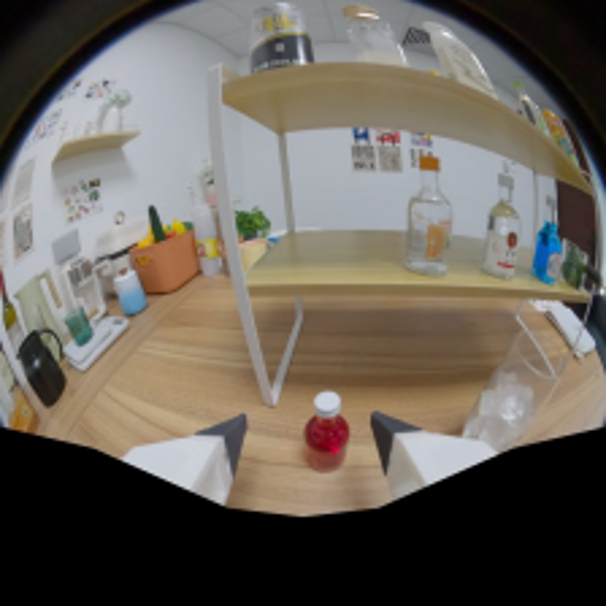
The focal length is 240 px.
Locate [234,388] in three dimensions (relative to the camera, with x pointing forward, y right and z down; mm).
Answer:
(293, -92, 112)

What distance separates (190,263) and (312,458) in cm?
64.4

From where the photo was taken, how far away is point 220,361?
34.4 cm

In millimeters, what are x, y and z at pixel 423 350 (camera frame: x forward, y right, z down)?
(322, 182, 69)

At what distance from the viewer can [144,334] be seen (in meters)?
0.423

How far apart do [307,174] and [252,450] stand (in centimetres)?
193.9

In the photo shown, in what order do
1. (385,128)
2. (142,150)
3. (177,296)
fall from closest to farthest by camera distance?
1. (385,128)
2. (177,296)
3. (142,150)

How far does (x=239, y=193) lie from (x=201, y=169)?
615 millimetres

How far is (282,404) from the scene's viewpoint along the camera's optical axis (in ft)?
0.874

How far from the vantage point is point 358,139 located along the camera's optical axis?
1.501m

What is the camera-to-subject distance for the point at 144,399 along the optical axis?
0.267 meters

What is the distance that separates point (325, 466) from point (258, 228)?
4.351 feet

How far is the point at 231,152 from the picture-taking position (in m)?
1.521

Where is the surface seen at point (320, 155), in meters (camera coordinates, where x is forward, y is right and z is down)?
(1.623, 0.140, -1.198)

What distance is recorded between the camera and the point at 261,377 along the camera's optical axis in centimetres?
23.6

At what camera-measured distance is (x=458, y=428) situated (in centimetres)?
19.4

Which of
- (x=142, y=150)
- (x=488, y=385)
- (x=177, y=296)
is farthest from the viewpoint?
(x=142, y=150)

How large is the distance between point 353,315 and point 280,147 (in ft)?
1.026

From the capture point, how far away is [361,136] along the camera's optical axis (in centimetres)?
148.7

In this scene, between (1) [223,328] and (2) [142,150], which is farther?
(2) [142,150]

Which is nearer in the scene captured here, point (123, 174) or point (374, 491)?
point (374, 491)

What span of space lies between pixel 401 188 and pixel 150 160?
177.2 centimetres

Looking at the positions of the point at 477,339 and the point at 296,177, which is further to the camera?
the point at 296,177
